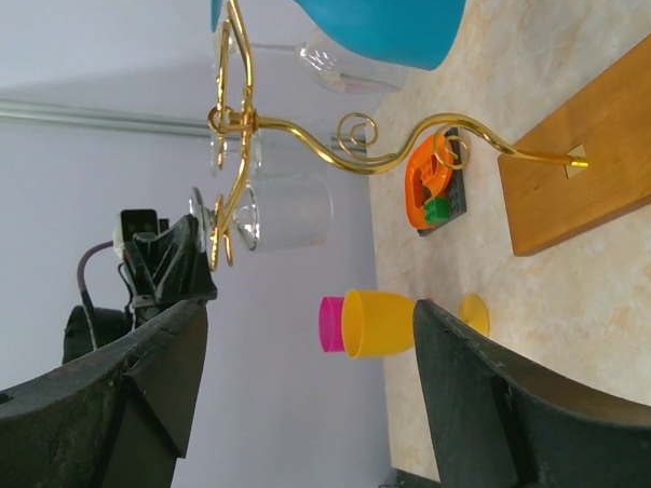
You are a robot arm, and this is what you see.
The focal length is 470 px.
Tell which is farther away: the surface at (614, 316) or the surface at (54, 49).
a) the surface at (54, 49) b) the surface at (614, 316)
Answer: a
What's the depth to the surface at (292, 129)?
a) 36.5 centimetres b) 80.1 centimetres c) 176.1 centimetres d) 16.6 centimetres
Answer: a
So is the surface at (69, 392) further from the camera than 3 centimetres, would you say?
a) No b) Yes
Answer: b
Work out how much farther the surface at (89, 163) lies from the camera than the surface at (646, 289) does.
a) 89.1 centimetres b) 55.2 centimetres
Answer: b
